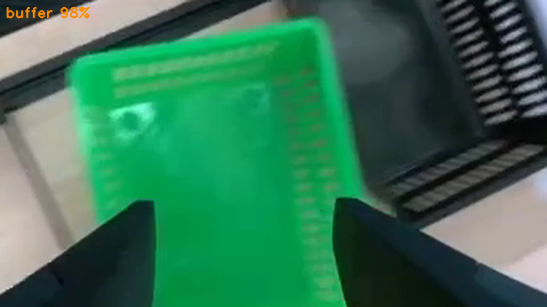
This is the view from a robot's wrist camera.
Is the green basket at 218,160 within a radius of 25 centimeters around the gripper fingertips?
Yes.
